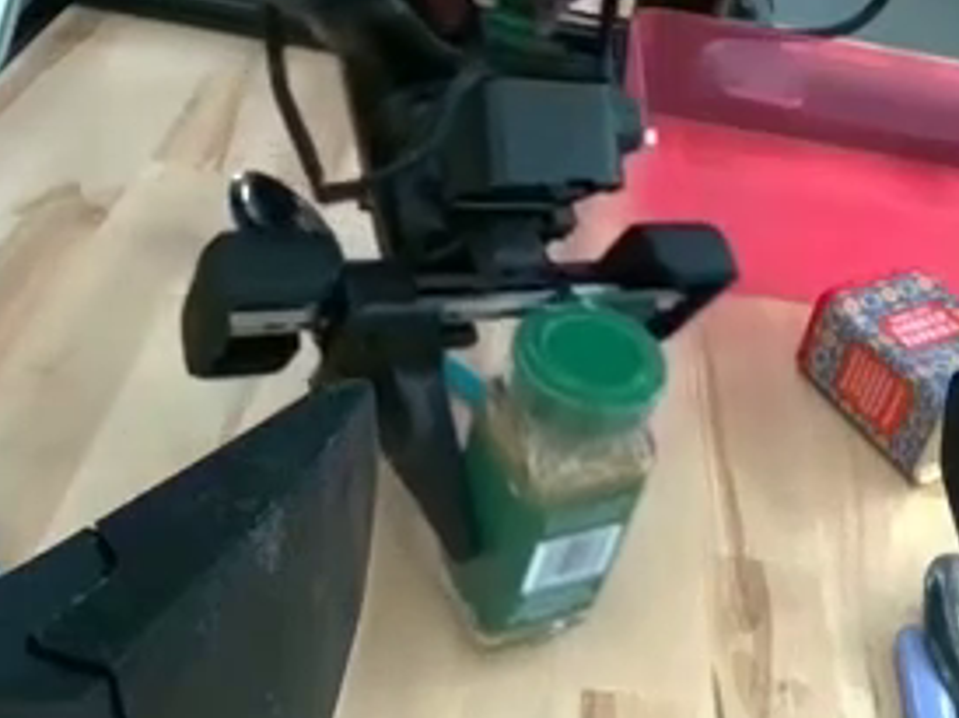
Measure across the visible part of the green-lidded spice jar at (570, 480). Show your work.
Physical size ≈ 5.1 cm
Edges: (468, 458), (639, 496)
Size in the image = √((639 - 468)² + (496 - 458)²) = 175 px
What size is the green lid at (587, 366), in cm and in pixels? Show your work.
Physical size ≈ 4.2 cm
Edges: (512, 366), (663, 366)
Size in the image = 663 - 512 = 151 px
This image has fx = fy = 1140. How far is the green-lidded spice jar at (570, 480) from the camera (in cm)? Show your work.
Depth = focal length × physical size / size in the image = 1140 × 5.1 / 175 = 33.2 cm
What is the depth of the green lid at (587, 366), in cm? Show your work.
Depth = focal length × physical size / size in the image = 1140 × 4.2 / 151 = 31.7 cm
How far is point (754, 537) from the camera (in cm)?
42.5
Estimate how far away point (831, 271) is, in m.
0.544
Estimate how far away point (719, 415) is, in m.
0.480
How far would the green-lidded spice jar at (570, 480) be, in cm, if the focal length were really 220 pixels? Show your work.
Depth = focal length × physical size / size in the image = 220 × 5.1 / 175 = 6.4 cm
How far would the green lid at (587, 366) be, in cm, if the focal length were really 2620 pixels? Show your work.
Depth = focal length × physical size / size in the image = 2620 × 4.2 / 151 = 72.9 cm
